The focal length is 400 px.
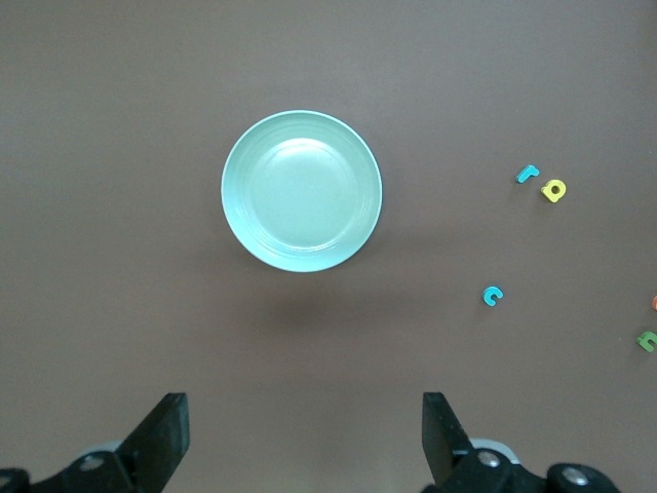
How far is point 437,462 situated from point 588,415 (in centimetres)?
59.2

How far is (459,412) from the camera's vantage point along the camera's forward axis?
581 mm

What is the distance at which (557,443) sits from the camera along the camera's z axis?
1.935 feet

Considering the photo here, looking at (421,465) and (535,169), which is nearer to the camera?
(535,169)

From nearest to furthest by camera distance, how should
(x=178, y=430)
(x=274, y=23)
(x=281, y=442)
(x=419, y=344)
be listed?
1. (x=178, y=430)
2. (x=274, y=23)
3. (x=419, y=344)
4. (x=281, y=442)

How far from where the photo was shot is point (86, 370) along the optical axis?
0.578m

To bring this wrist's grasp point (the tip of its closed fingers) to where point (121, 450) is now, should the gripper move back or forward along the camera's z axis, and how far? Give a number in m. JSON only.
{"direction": "back", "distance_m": 0.049}

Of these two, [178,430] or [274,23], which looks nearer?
[178,430]

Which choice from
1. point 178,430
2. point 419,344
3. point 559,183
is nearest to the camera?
point 178,430

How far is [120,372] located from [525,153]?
0.632 m

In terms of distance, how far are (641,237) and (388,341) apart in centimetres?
35.8

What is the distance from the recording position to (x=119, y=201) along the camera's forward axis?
0.520m

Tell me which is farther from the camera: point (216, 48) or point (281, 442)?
point (281, 442)

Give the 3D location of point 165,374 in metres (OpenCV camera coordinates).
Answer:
(-0.242, 0.180, 0.576)

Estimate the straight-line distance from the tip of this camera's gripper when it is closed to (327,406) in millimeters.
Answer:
450

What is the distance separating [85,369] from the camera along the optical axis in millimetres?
578

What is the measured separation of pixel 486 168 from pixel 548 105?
0.104 metres

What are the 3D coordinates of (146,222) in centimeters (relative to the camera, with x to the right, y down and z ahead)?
(-24.6, -3.8, 52.5)

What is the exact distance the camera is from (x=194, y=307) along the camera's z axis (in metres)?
0.552

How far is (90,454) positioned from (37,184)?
54.0cm

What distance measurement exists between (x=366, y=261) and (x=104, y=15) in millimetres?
437

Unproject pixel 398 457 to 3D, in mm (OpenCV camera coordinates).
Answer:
(102, 314, 601)

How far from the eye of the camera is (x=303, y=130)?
0.487 m

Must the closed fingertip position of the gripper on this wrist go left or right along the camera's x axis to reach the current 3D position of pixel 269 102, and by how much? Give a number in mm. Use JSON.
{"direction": "left", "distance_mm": 66}

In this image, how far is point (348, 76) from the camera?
479 millimetres

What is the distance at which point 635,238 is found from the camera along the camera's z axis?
516 millimetres

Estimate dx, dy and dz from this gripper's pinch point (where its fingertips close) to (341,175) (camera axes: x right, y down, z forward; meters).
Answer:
(0.022, -0.157, 0.335)
